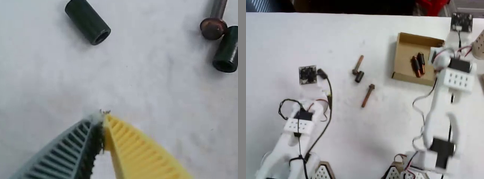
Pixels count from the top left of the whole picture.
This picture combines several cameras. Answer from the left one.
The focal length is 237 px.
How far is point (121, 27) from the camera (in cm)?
19.4
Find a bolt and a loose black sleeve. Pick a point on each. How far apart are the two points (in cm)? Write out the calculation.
Bolt: at (220, 2), depth ≈ 20.4 cm
Loose black sleeve: at (87, 20), depth ≈ 17.5 cm
Gap across the image ≈ 11.2 cm
Depth gap = 20.4 − 17.5 = 2.9 cm
Total distance = √(gap across the image² + depth gap²) = √(11.2² + 2.9²) = 11.6 cm
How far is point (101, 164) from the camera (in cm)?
15.7
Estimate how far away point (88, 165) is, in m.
0.10
